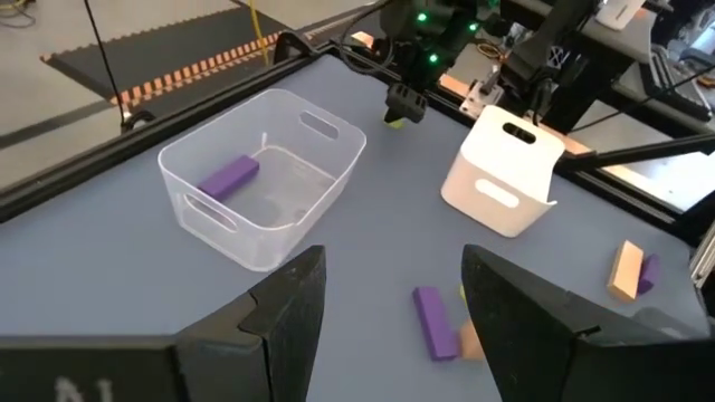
| lateral gap to the purple bar at (440, 336) | Right by 67 millimeters. |
| gripper advance to level with the purple bar at (440, 336) | 189 millimeters. |
